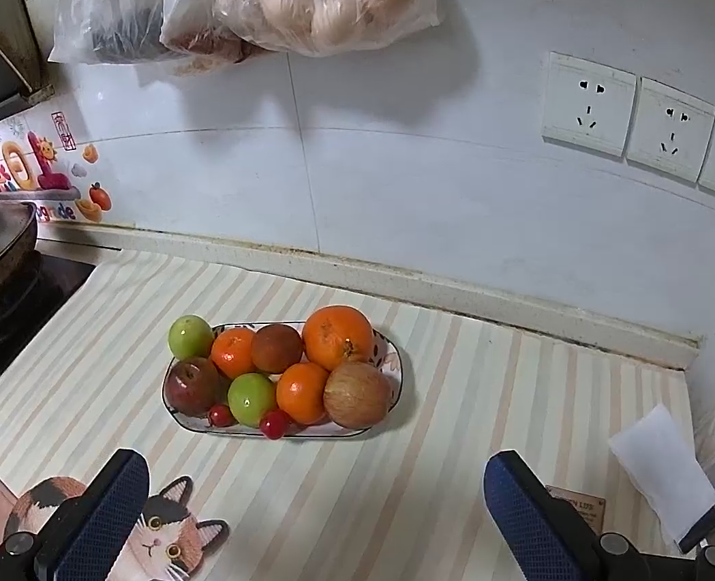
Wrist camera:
is the spot at (596,498) nearer to camera compared to the spot at (553,325)
A) No B) Yes

B)

For this image, determine the depth of the spot at (472,62).
A) 34.8 centimeters B) 64.4 centimeters

A)

Is the spot at (557,430) less than 100 centimeters from the camera?
A) Yes B) No

A)

How far into the scene is the spot at (173,55), counting from the camera?
A) 18.2 centimeters B) 34.5 centimeters C) 65.5 centimeters

B)

what is distance of the spot at (344,296) to the camera
A) 111.5 centimeters B) 213.3 centimeters C) 58.2 centimeters D) 408.2 centimeters

C)

Could you work out the distance between the spot at (557,430) and the spot at (553,325)?
A) 14.4 centimeters B) 28.3 centimeters

A)

From the camera's point of view, is the spot at (91,138) more than 100 centimeters away?
A) No B) Yes

A)

